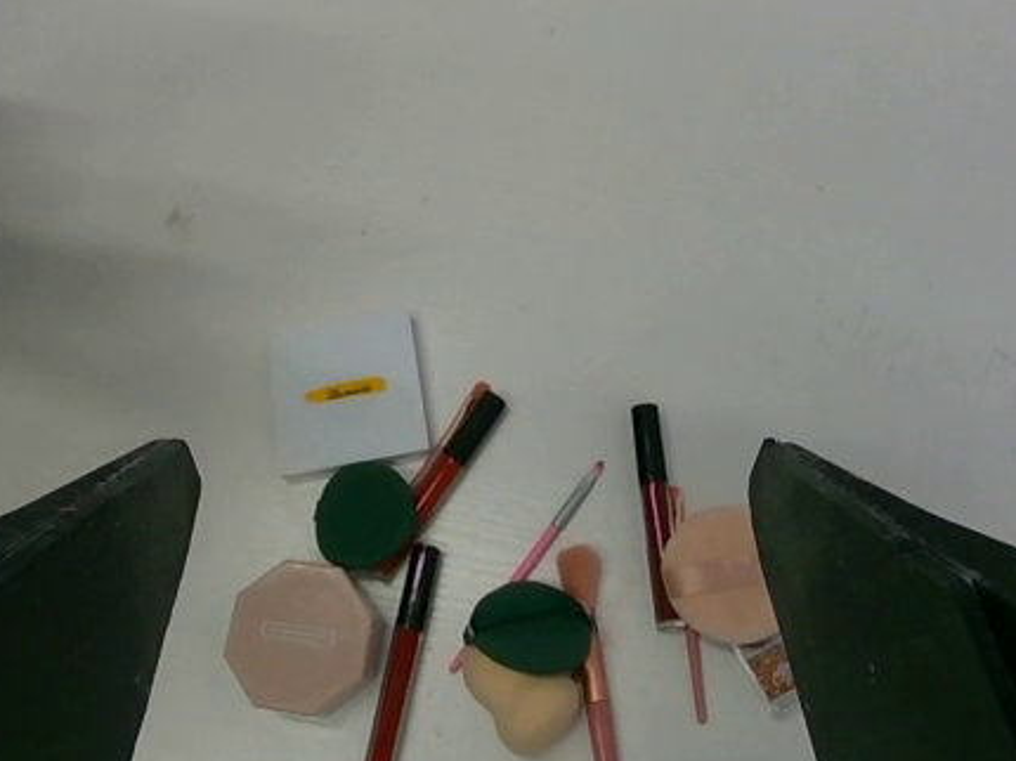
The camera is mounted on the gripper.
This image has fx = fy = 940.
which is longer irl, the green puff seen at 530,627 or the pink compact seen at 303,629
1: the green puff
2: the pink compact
2
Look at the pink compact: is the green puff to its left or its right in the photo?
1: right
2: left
1
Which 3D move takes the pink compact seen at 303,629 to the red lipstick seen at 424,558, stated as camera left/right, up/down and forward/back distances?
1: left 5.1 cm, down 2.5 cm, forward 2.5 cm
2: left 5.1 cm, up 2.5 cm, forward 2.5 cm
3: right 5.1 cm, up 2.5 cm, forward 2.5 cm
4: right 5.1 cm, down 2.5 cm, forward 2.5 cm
3
